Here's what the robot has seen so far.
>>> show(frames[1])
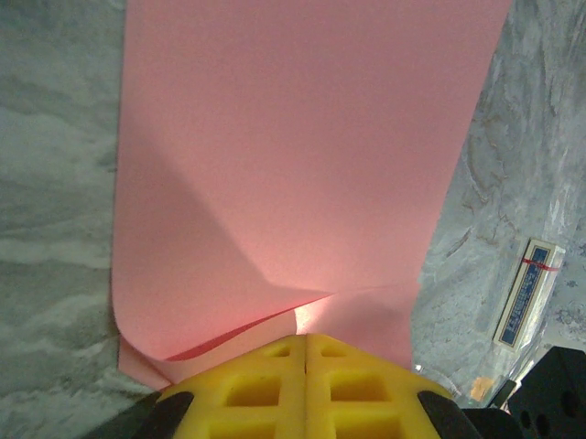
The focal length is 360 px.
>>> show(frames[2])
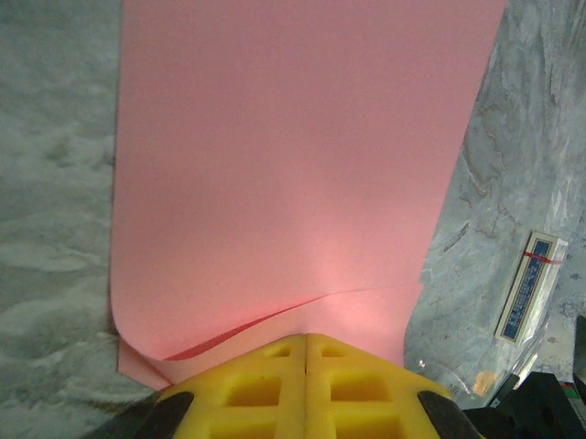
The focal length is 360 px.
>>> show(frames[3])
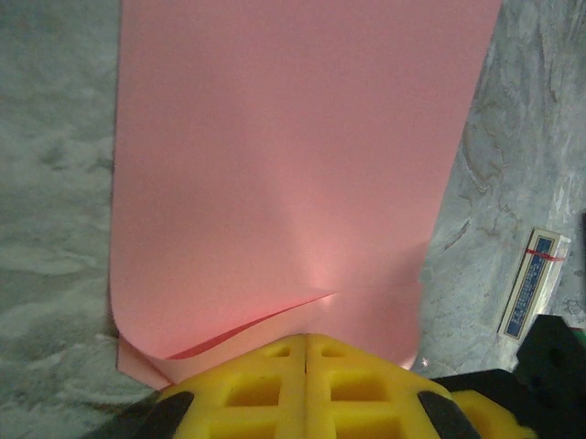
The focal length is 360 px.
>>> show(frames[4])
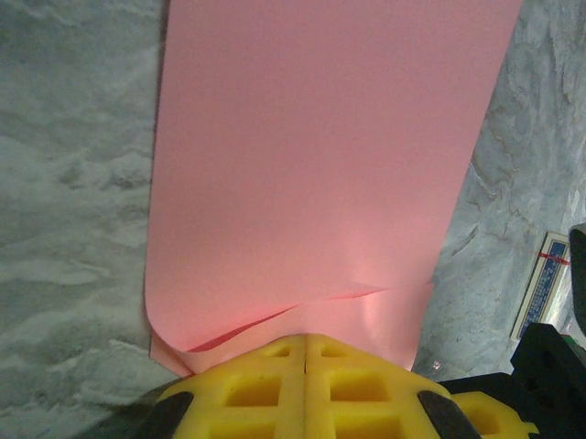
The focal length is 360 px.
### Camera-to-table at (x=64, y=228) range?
About 4.9 cm from the camera.

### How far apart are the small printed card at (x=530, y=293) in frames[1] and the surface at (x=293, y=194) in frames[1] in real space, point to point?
Around 27.4 cm, point to point.

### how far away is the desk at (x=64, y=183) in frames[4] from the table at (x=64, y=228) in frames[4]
Estimated: 0.6 cm.

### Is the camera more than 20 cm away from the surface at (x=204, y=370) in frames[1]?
no

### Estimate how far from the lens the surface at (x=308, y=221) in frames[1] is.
Around 8.1 cm.

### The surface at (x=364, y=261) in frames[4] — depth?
Estimated at 10.2 cm.

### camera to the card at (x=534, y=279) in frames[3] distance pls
Approximately 26.8 cm.

